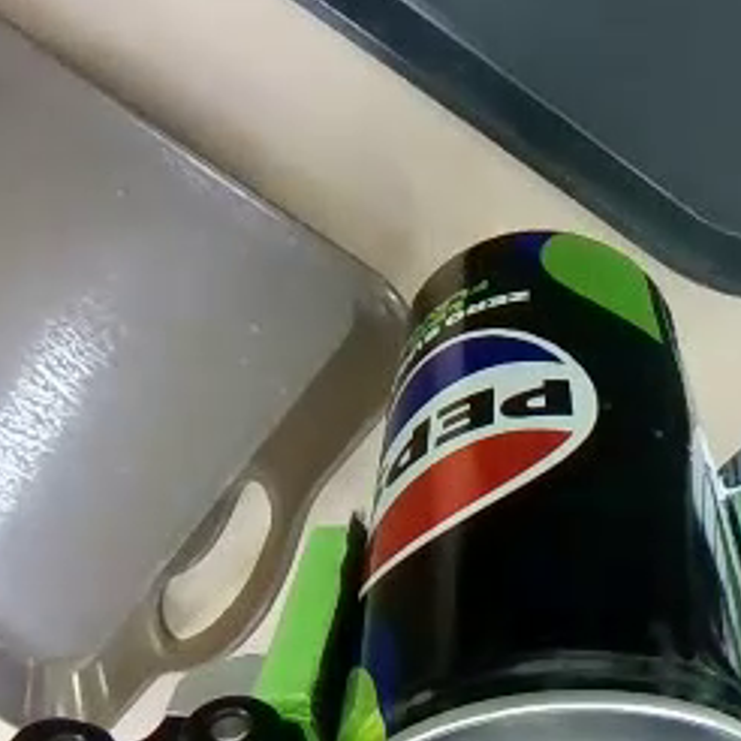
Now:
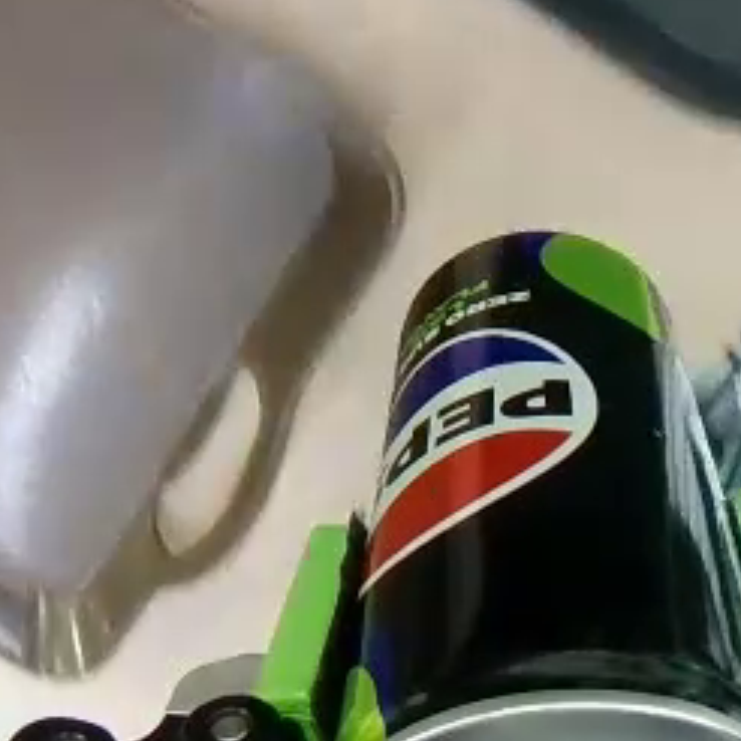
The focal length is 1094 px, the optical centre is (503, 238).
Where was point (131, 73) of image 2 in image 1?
[161, 213]
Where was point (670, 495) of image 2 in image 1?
on the gripper
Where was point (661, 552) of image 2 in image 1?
on the gripper
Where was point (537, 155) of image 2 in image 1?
hidden
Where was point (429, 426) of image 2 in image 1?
on the gripper
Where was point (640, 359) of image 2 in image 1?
on the gripper
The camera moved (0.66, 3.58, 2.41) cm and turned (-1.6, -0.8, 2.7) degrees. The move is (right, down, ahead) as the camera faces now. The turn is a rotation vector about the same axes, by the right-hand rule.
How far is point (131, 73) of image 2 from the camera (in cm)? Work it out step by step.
Match in image 1: (161, 213)
Lens distortion: too large to triangulate
Estimated depth: about 30.1 cm
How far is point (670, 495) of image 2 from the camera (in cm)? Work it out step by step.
Match in image 1: it moves with the camera, so can't triangulate
Estimated depth: about 12.3 cm
